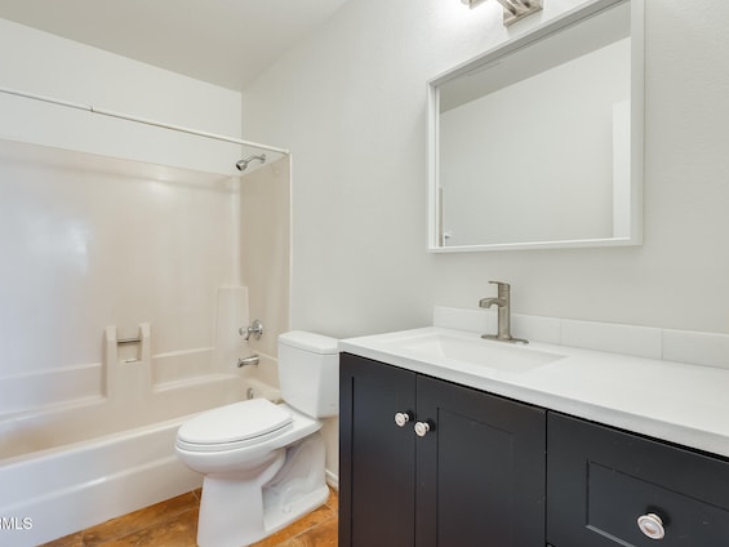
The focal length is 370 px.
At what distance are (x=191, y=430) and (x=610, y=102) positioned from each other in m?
1.77

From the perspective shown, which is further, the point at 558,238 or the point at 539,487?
the point at 558,238

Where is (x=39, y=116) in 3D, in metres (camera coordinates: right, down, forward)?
(-1.85, -0.89, 2.07)

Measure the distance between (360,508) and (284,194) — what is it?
1734 mm

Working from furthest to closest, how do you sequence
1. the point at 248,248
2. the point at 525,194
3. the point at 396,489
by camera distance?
the point at 248,248, the point at 525,194, the point at 396,489

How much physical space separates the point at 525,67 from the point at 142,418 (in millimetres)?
2631

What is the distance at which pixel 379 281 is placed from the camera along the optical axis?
1687 millimetres

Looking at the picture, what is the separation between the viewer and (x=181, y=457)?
4.50ft

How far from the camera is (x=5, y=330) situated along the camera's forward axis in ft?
6.47

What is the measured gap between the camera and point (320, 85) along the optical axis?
79.1 inches

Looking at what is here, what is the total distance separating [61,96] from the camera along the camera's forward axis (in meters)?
2.14

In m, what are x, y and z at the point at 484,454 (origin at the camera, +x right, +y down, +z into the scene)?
(0.25, 0.39, 0.80)

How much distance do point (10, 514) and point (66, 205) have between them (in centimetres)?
156

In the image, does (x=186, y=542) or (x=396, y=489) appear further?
(x=186, y=542)

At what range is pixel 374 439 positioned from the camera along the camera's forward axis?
3.51 ft

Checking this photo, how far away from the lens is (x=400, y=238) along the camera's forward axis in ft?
5.22

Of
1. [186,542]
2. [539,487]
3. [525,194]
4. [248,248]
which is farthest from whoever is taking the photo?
[248,248]

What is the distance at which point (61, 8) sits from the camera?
6.13 ft

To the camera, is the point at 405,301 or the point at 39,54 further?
the point at 39,54

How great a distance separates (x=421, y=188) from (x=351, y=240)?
0.47 metres

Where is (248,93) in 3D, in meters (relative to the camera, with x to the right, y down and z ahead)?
(-0.86, -1.32, 2.72)

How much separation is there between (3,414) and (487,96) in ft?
9.17

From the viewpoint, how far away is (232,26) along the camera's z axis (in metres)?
2.03
